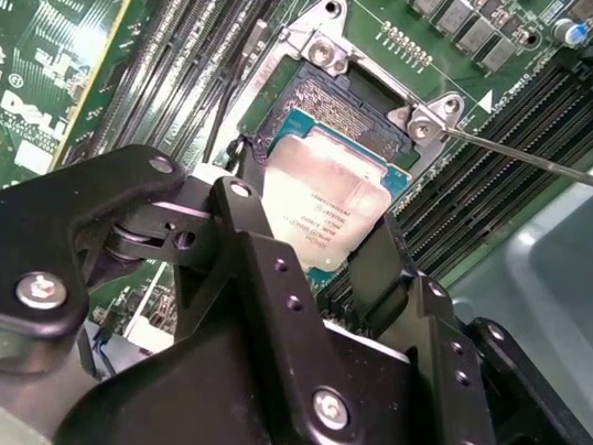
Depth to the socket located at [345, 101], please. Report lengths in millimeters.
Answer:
162
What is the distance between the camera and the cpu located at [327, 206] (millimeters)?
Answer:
144
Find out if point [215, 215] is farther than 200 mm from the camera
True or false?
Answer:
false
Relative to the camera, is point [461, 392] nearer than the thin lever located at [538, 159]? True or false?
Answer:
true
